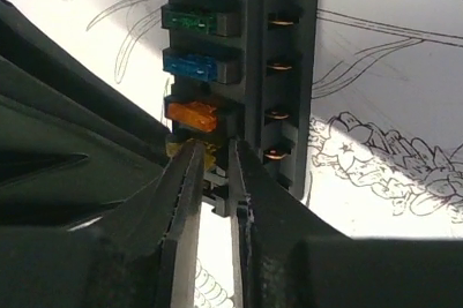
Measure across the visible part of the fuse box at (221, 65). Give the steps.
Physical size ≈ 5.0 cm
Endpoints: (163, 65), (312, 65)
Apparent size = 312 - 163 = 149 px
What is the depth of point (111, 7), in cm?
22.3
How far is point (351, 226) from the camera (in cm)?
16.3
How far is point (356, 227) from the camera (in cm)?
16.2
